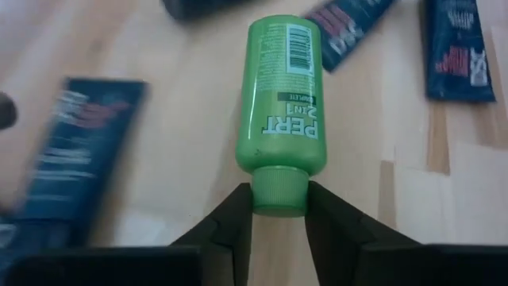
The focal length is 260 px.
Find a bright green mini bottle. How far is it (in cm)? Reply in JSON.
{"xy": [281, 143], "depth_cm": 9.7}
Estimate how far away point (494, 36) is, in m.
0.20
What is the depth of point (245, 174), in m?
0.14
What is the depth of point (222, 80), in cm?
16.0
